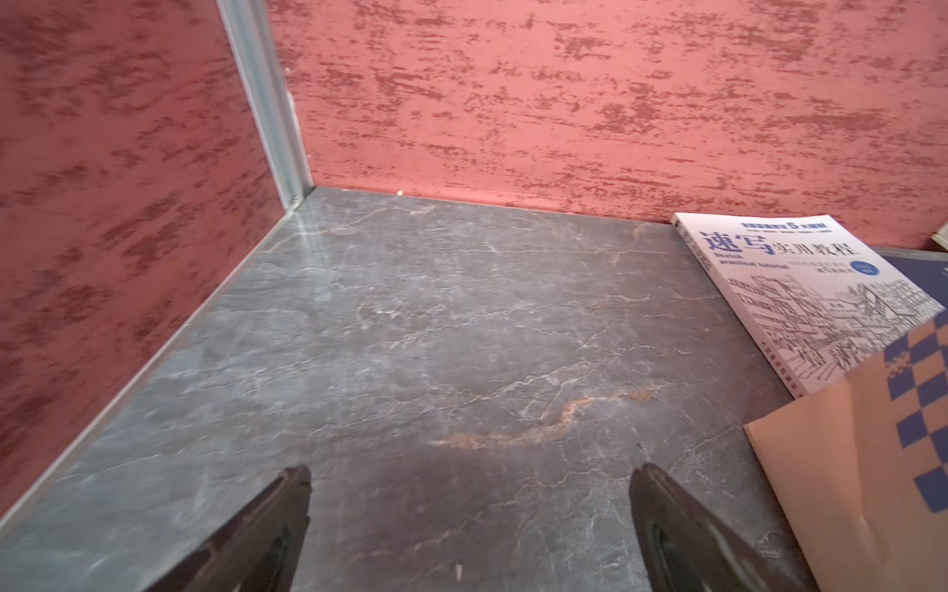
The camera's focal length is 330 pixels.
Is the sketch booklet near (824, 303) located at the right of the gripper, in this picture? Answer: Yes.
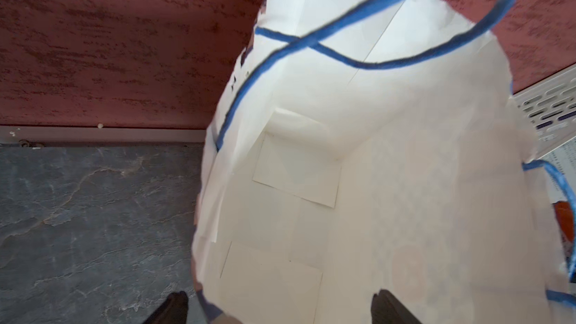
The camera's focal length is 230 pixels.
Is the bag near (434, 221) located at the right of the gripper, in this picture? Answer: Yes.
